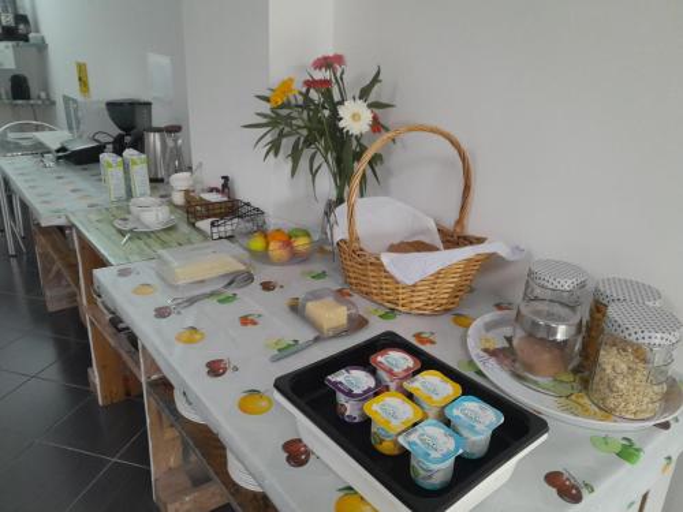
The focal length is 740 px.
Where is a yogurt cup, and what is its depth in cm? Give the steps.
Pixel: (432, 453)
Edges: (429, 419), (435, 489)
Span in pixels = √((435 − 429)² + (489 − 419)²) = 70 px
Real span ≈ 8.5 cm
Depth = focal length × real span / span in pixels = 740 × 8.5 / 70 = 89.9 cm
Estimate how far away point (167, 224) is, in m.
1.816
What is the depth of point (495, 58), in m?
1.323
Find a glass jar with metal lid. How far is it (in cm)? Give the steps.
Pixel: (600, 307)
Edges: (581, 369), (634, 281)
Span in pixels = √((634 − 581)² + (369 − 281)²) = 103 px
Real span ≈ 15.6 cm
Depth = focal length × real span / span in pixels = 740 × 15.6 / 103 = 112.1 cm
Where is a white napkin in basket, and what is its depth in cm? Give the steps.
Pixel: (440, 260)
Edges: (385, 268), (521, 247)
Span in pixels = √((521 − 385)² + (268 − 247)²) = 138 px
Real span ≈ 22.9 cm
Depth = focal length × real span / span in pixels = 740 × 22.9 / 138 = 122.8 cm
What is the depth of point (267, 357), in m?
1.188
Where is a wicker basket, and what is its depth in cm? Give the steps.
Pixel: (372, 265)
Edges: (410, 126), (411, 311)
Span in pixels = √((411 − 410)² + (311 − 126)²) = 185 px
Real span ≈ 32.9 cm
Depth = focal length × real span / span in pixels = 740 × 32.9 / 185 = 131.6 cm
